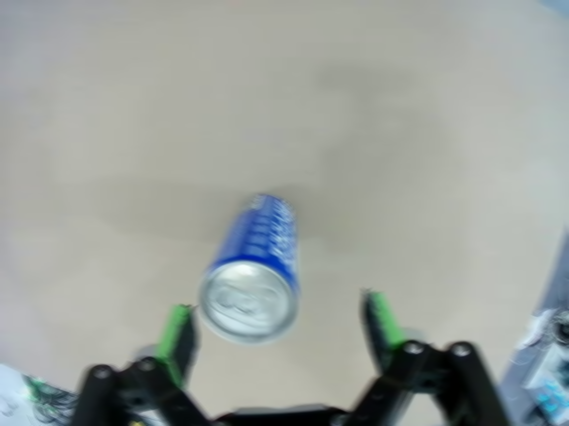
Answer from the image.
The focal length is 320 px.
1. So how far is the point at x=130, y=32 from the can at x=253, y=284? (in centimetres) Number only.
23.9
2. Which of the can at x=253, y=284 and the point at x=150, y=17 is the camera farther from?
point at x=150, y=17
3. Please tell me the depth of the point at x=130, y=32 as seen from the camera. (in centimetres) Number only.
22.2
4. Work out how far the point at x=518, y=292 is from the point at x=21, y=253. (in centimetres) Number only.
59.2
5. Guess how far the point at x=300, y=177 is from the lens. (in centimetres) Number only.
26.4
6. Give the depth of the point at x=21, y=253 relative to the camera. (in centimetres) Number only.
29.2
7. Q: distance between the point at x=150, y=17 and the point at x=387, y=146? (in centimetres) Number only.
23.1
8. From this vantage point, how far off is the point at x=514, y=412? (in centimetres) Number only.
166.1
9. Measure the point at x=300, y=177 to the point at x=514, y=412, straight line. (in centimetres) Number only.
261.8
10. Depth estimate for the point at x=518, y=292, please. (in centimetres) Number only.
30.4
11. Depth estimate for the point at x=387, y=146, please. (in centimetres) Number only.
25.5
